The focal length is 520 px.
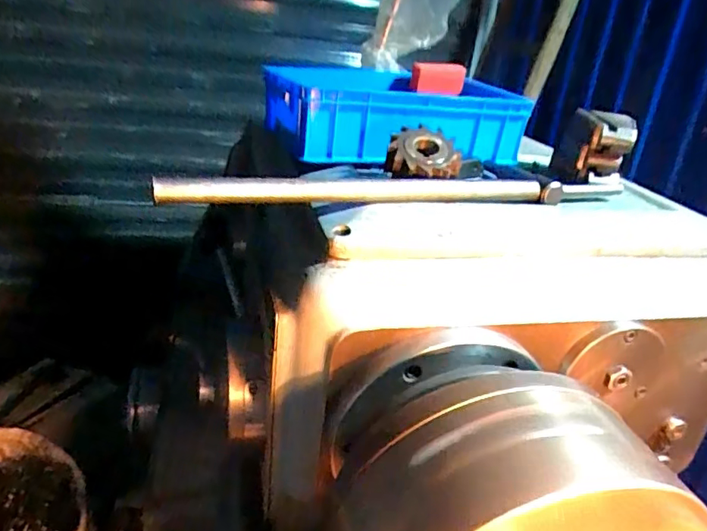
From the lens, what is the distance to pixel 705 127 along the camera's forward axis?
40.03 inches

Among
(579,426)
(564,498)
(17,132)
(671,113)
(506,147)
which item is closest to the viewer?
(564,498)

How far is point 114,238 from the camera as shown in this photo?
1.71m

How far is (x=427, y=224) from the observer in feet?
1.49

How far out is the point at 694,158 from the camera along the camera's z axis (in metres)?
1.06

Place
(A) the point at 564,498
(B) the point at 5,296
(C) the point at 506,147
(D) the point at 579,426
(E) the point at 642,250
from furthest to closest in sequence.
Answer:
(B) the point at 5,296
(C) the point at 506,147
(E) the point at 642,250
(D) the point at 579,426
(A) the point at 564,498

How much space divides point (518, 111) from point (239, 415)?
1.506ft

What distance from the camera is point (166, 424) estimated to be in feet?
2.39

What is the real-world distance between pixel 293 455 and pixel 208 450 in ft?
0.68

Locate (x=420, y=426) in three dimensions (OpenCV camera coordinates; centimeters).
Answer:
(4.2, 10.2, 33.0)

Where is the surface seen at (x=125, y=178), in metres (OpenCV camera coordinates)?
(-0.732, -0.279, 1.670)

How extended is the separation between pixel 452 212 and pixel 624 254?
0.17 m

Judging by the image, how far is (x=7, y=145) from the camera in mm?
1670

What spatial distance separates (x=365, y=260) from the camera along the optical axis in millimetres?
433

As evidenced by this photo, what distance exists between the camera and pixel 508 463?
290mm

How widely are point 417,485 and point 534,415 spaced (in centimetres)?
8.3

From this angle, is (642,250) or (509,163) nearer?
(642,250)

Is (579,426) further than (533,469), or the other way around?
(579,426)

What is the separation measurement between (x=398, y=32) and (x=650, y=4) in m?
0.59

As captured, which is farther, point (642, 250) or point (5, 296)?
point (5, 296)

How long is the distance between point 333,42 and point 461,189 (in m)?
1.28

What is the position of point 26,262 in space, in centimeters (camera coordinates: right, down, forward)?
(-110.5, -0.9, 176.2)

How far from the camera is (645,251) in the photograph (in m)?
0.49
